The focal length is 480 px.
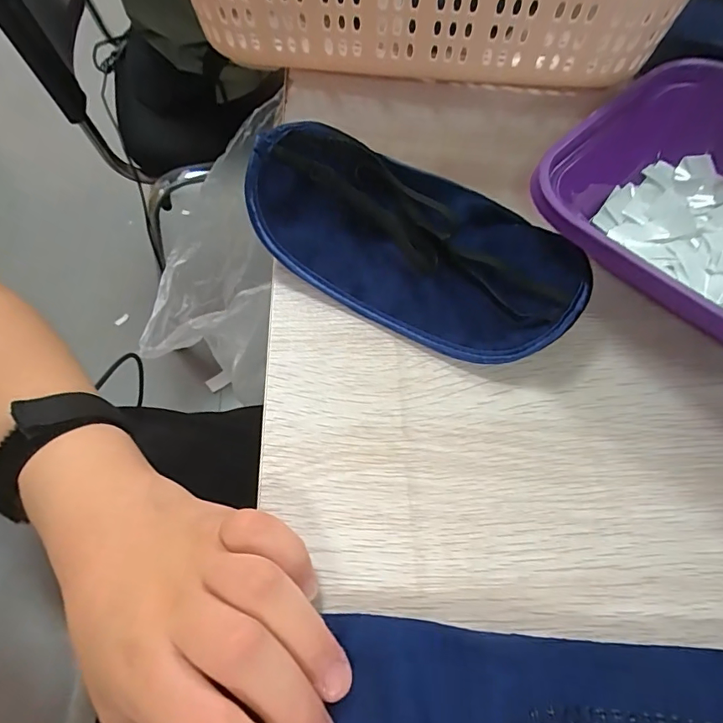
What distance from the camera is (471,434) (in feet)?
0.665

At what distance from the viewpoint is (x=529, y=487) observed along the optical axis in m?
0.192

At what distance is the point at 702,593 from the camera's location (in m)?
0.175

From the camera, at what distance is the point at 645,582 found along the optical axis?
17.6 centimetres

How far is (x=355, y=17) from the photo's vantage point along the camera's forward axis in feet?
0.977

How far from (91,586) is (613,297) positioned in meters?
0.262

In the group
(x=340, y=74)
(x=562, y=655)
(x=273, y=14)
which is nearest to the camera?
(x=562, y=655)

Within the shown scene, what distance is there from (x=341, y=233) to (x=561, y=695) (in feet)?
0.678

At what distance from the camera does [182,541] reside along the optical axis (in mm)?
177

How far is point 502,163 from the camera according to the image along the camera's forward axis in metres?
0.297

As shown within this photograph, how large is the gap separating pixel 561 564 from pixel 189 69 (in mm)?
957

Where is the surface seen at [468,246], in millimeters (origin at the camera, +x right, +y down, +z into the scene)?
(53, -57, 239)

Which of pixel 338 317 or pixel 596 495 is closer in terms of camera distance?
pixel 596 495

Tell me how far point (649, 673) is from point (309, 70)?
1.224 feet

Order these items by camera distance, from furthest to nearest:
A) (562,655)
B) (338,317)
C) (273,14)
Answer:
(273,14)
(338,317)
(562,655)

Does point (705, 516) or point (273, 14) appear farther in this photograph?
point (273, 14)

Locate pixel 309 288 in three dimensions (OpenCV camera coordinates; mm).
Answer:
(-26, -36, 238)

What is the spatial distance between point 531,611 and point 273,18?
1.161 ft

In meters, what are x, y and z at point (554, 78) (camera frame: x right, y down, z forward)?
(0.132, -0.193, 0.327)

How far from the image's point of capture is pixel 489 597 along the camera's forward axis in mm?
171

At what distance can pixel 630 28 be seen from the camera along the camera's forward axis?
291mm

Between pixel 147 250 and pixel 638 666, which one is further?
pixel 147 250

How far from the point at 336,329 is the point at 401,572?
0.358 feet
